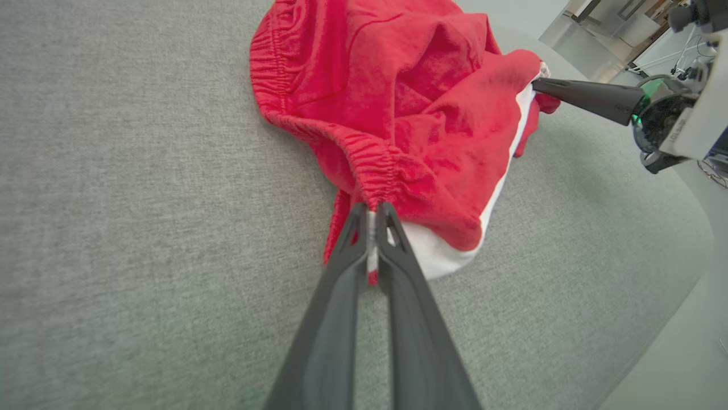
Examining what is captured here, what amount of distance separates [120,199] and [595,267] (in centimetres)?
28.1

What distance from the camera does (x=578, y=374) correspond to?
15.1cm

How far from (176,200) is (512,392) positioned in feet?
0.58

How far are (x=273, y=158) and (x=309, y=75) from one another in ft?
0.16

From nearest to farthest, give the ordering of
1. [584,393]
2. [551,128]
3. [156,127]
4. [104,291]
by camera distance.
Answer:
[104,291]
[156,127]
[584,393]
[551,128]

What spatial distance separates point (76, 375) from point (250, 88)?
14.1 cm

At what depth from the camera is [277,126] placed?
143 millimetres

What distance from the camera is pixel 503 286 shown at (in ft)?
0.51

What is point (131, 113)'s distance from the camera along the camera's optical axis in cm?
12.2

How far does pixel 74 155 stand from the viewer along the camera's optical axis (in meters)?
0.10

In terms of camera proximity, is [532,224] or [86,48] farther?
[532,224]

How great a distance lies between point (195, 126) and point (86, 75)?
0.188 feet

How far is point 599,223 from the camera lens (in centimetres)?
22.4

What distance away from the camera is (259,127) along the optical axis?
0.14 m

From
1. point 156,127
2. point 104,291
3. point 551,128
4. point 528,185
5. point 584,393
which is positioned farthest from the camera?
point 551,128

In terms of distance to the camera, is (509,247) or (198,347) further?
(509,247)

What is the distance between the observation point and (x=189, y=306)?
9.6cm

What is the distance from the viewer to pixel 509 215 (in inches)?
7.15

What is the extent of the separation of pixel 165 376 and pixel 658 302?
331 millimetres

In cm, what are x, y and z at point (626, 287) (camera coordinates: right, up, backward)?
(19.7, -7.0, -20.2)

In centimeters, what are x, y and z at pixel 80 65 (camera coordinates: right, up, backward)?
(-13.9, 6.3, -12.5)

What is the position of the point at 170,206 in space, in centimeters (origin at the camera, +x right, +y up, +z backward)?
(-7.8, -0.4, -10.8)

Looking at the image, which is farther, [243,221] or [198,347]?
[243,221]
